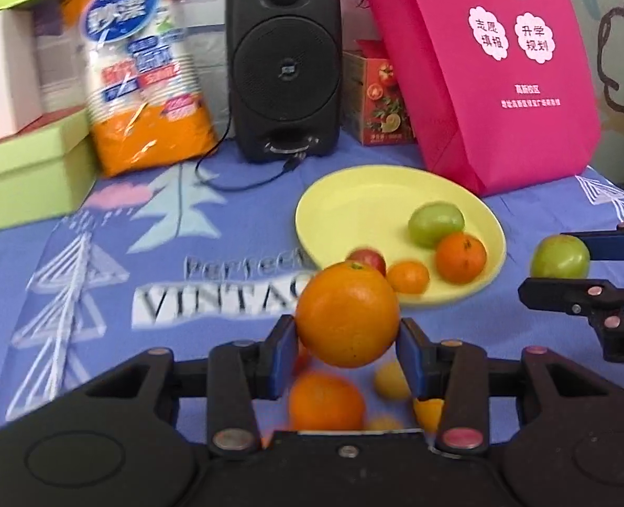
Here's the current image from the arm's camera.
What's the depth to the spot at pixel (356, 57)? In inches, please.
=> 17.6
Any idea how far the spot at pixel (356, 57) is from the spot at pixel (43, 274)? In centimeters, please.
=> 42.9
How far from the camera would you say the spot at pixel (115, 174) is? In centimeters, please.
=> 41.7
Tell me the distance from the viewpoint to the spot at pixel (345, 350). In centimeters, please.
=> 13.9
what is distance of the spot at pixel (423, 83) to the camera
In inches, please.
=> 14.7
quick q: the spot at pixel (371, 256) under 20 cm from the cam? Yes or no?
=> no
